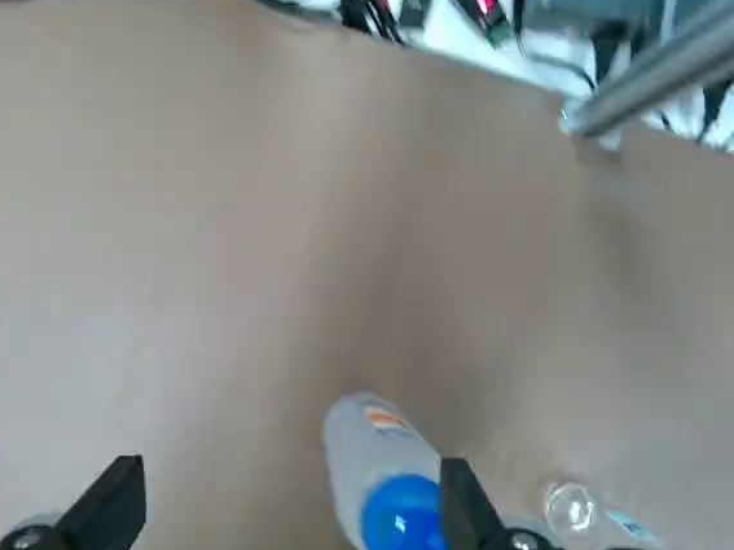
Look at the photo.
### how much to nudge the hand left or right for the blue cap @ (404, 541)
5.8 cm right, more or less.

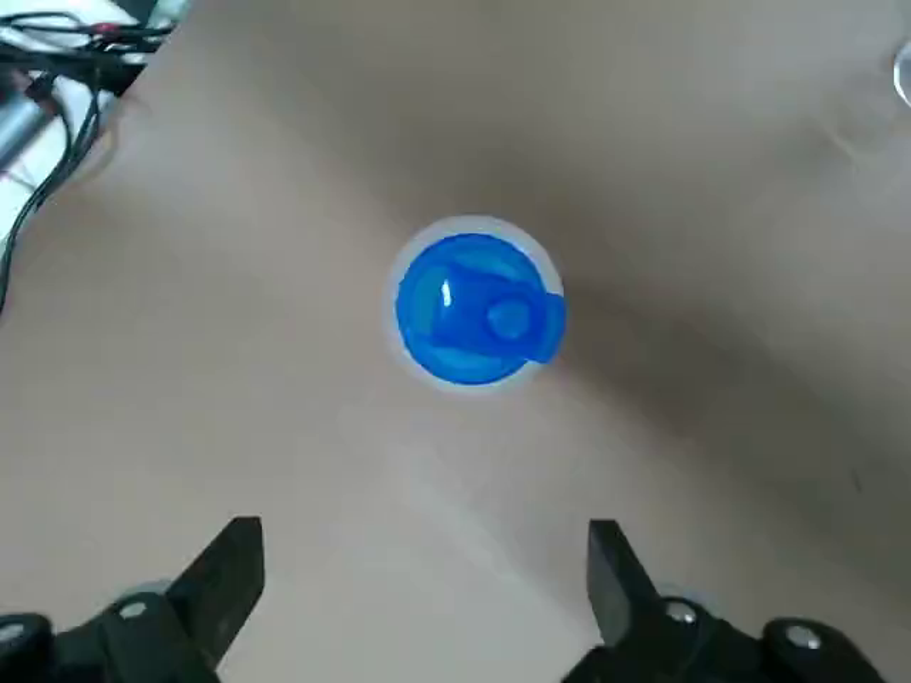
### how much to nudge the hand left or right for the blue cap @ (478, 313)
1.5 cm right, more or less.

